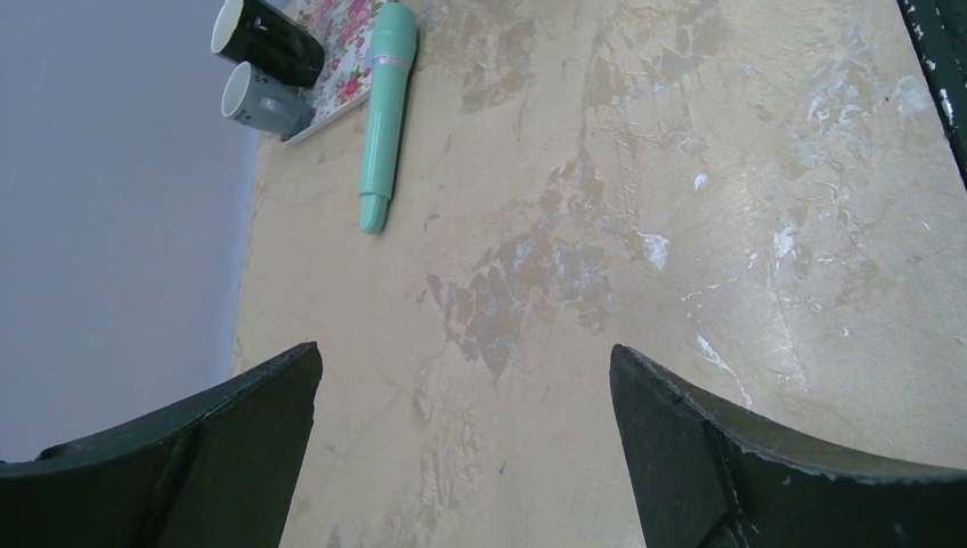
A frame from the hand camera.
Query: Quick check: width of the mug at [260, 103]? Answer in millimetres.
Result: 59 millimetres or so.
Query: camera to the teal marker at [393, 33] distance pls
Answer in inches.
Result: Somewhere near 18.9 inches.
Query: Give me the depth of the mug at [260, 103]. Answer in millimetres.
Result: The depth is 559 millimetres.
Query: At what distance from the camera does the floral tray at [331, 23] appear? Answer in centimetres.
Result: It's roughly 64.5 centimetres from the lens.
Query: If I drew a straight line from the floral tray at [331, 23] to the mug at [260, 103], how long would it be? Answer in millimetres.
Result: Approximately 171 millimetres.
